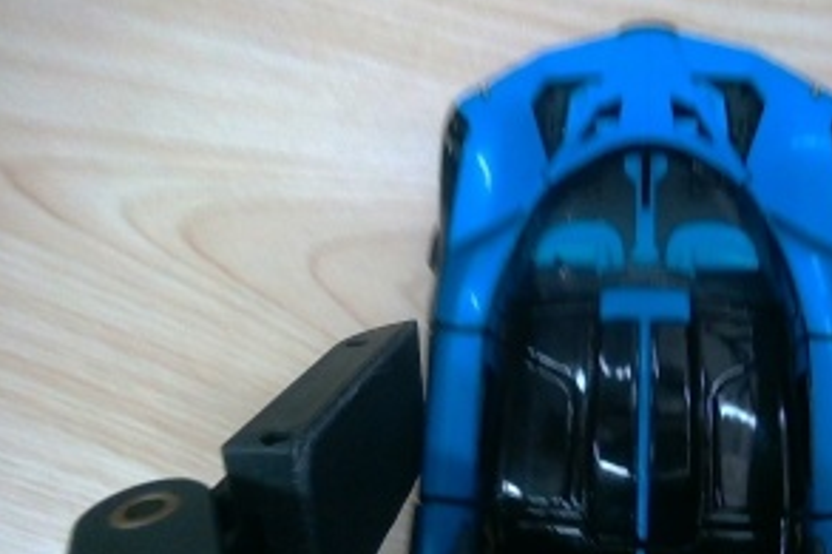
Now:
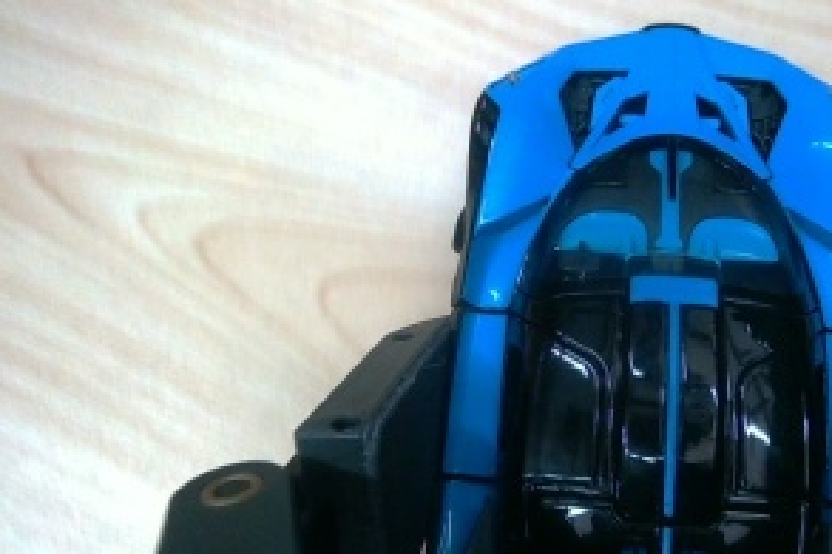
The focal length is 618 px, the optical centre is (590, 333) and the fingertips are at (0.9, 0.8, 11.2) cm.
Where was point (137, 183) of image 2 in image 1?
[118, 180]
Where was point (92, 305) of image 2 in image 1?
[79, 303]
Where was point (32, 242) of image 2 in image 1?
[14, 249]
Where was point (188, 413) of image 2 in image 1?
[187, 397]
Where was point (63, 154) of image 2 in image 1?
[40, 161]
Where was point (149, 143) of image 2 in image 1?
[124, 141]
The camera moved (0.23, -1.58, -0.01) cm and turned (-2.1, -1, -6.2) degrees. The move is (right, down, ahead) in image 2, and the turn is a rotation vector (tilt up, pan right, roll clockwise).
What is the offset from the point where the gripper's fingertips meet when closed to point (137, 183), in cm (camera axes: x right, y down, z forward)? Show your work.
Match in image 1: (118, 180)
Lens distortion: small
With the camera's turn undone = (118, 180) rotated by (2.1, 1, 6.2) degrees = (150, 108)
Shift in y = 108 - 183 = -75 px
Pixels from centre = 108 - 333 = -225 px
Depth = (focal length × move down - pixels from centre × move ahead) / shift = (618 × (-1.58) - (-225) × (-0.01)) / (-75) = (-976.44 - 2.25) / (-75) = -978.69 / (-75) = 13.0 cm
Right of the camera = (x - centre x) × depth / focal length = (137 - 590) × 13.0 / 618 = -9.5 cm
Down from the camera = (y - centre y) × depth / focal length = (183 - 333) × 13.0 / 618 = -3.2 cm
From the fingertips = (right, down, depth) - fingertips = (-9.5, -3.2, 13.0) - (0.9, 0.8, 11.2) = (-10.4, -4.0, 1.8) cm
Between the fingers? no
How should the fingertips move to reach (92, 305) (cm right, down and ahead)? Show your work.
Match in image 1: (79, 303)
Lens distortion: small
With the camera's turn undone = (79, 303) rotated by (2.1, 1, 6.2) degrees = (102, 227)
Shift in y = 227 - 305 = -78 px
Pixels from centre = 227 - 333 = -106 px
Depth = (focal length × move down - pixels from centre × move ahead) / shift = (618 × (-1.58) - (-106) × (-0.01)) / (-78) = (-976.44 - 1.06) / (-78) = -977.5 / (-78) = 12.5 cm
Right of the camera = (x - centre x) × depth / focal length = (92 - 590) × 12.5 / 618 = -10.1 cm
Down from the camera = (y - centre y) × depth / focal length = (305 - 333) × 12.5 / 618 = -0.6 cm
From the fingertips = (right, down, depth) - fingertips = (-10.1, -0.6, 12.5) - (0.9, 0.8, 11.2) = (-11.0, -1.4, 1.3) cm
Between the fingers? no
